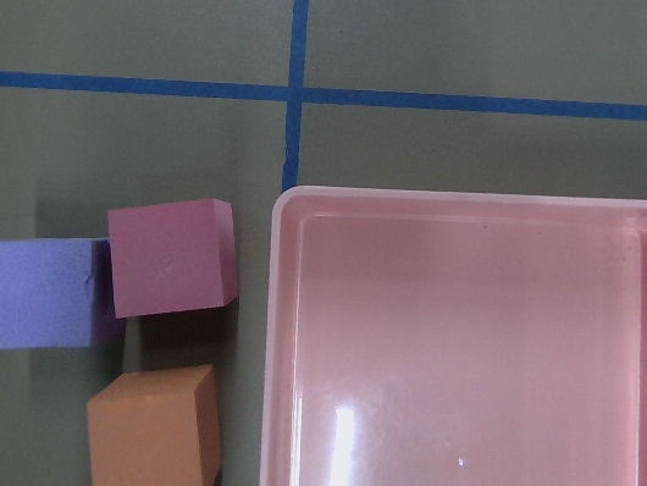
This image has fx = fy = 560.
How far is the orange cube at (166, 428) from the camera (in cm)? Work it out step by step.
True size ≈ 7.7 cm
Edge pixels: (90, 434), (219, 425)
Size in pixels = √((219 − 90)² + (434 − 425)²) = 129 px
Depth = focal length × true size / size in pixels = 560 × 7.7 / 129 = 33.4 cm
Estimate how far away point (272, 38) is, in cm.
37.7
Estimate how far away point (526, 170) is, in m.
0.371
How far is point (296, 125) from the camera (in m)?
0.374
